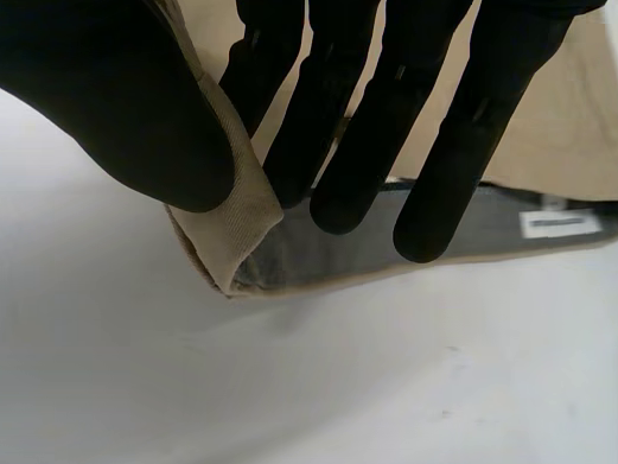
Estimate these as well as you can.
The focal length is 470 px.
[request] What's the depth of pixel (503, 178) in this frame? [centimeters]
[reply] about 29.6 cm
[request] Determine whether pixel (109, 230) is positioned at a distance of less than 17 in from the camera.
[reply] yes
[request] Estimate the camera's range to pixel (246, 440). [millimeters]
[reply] about 189 mm
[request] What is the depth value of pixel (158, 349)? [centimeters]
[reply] about 18.3 cm
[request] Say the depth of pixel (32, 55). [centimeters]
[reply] about 5.9 cm
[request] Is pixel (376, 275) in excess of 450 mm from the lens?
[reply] no
